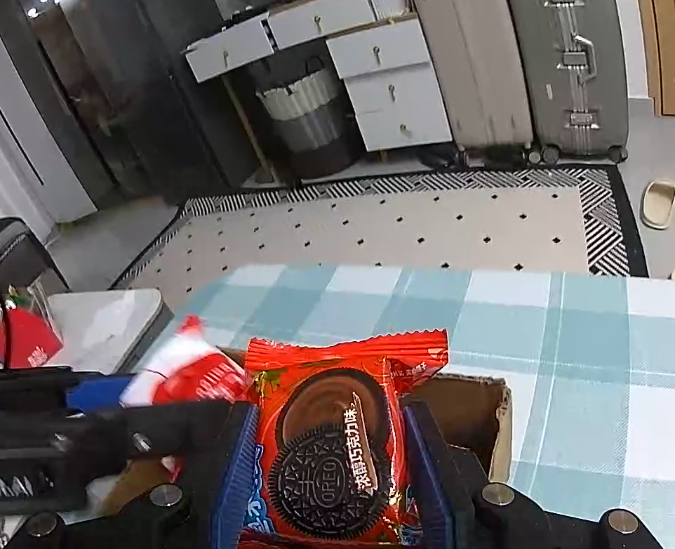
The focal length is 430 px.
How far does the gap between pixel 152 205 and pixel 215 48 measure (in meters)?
1.444

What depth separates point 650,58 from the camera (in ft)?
4.825

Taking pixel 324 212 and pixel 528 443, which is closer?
pixel 528 443

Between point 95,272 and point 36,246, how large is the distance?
0.542m

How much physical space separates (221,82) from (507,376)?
238.3 centimetres

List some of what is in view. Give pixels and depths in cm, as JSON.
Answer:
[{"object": "red Oreo packet", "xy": [338, 441], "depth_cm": 10.6}]

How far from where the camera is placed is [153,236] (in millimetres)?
2443

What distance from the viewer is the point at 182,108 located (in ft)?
7.085

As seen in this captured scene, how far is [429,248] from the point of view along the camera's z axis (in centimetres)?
137.3

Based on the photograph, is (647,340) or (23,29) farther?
(23,29)

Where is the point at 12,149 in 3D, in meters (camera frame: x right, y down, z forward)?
(-2.877, -1.197, 2.945)

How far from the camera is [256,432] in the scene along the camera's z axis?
114 millimetres

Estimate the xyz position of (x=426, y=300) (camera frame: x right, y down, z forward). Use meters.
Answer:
(0.093, 0.026, 0.441)

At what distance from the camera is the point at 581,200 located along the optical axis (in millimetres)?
1281

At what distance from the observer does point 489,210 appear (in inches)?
56.06

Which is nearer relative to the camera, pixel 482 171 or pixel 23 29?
pixel 482 171

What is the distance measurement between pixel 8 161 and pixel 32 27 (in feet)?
4.538

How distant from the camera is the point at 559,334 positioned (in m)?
0.349
